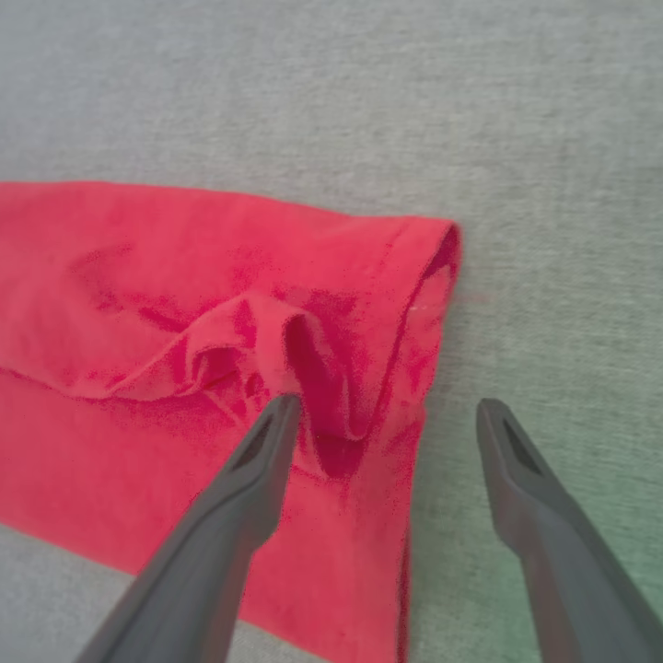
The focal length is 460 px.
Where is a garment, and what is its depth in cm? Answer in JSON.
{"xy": [96, 316], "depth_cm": 14.6}
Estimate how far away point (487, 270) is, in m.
0.13
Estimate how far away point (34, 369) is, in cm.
15.4
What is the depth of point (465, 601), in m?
0.12
